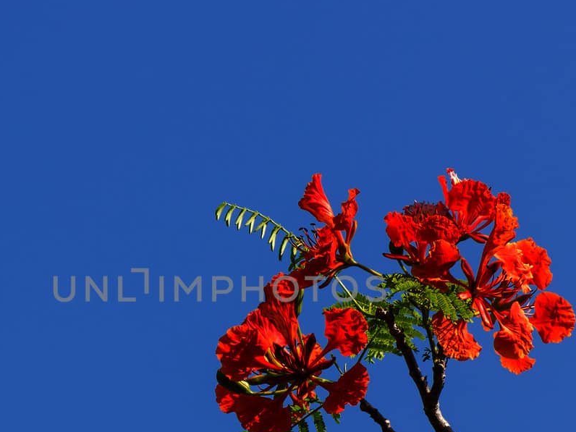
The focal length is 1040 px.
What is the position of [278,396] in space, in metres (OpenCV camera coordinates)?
(-0.03, 0.59, 3.42)

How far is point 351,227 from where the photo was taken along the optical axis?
3.79 meters

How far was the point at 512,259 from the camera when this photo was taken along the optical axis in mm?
3686

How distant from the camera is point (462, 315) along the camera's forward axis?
130 inches

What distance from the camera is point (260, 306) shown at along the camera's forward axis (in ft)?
11.1

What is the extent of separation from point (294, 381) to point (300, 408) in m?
0.09

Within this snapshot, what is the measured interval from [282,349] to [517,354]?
0.83 meters

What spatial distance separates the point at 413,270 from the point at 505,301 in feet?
1.27

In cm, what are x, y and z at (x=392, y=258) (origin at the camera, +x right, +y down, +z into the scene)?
(36, 15, 361)

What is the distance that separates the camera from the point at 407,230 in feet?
11.8

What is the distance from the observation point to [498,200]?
3721mm

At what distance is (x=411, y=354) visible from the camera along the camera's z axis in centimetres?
322

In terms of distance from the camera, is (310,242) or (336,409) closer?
(336,409)

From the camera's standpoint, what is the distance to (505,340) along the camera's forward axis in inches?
144

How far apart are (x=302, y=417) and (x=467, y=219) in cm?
95

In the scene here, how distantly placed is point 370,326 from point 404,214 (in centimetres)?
45

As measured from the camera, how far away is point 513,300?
3.74 meters

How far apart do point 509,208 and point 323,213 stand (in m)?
0.67

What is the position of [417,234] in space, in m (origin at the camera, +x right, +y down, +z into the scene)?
(0.44, 0.07, 3.58)
